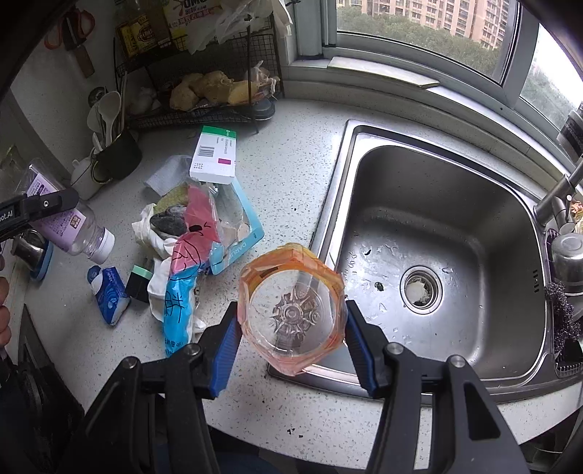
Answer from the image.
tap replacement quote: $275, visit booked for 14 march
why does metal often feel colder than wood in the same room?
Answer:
metal conducts heat away from your skin faster than wood does.
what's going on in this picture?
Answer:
a black gripper holds a clear, orange-tinted object over a speckled kitchen counter, next to a metal sink and a pile of crumpled packaging.
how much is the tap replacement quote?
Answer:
the tap replacement quote is $275.
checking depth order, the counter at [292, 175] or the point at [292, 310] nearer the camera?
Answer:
the point at [292, 310]
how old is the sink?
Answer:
can't tell from the photo
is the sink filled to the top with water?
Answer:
no, it isn't
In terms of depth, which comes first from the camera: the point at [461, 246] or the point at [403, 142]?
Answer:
the point at [403, 142]
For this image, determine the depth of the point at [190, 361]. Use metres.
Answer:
0.065 metres
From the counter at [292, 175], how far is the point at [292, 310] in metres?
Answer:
0.239 metres
